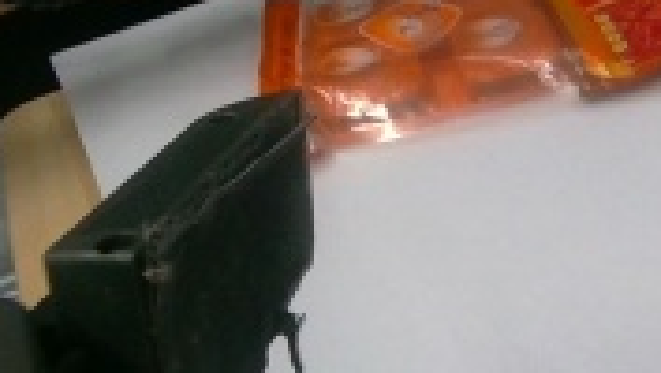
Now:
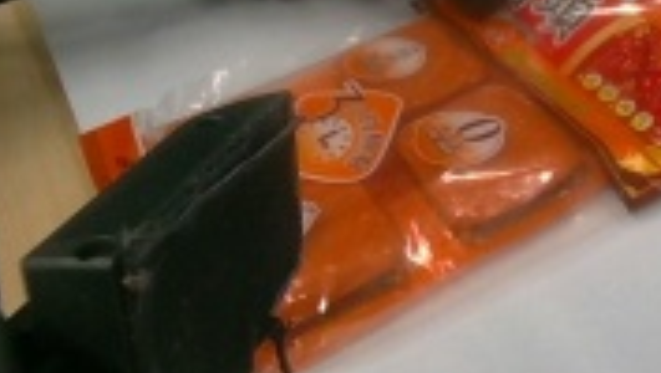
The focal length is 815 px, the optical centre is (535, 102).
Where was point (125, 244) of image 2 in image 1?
on the gripper
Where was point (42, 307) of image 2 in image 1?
on the gripper
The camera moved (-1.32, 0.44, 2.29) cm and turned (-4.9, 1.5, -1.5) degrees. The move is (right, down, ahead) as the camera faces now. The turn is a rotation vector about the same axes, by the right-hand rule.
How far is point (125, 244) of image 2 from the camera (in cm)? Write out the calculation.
Same point in image 1: it moves with the camera, so can't triangulate
Estimated depth ≈ 6.4 cm
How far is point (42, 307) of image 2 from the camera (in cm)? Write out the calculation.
Same point in image 1: it moves with the camera, so can't triangulate
Estimated depth ≈ 6.3 cm
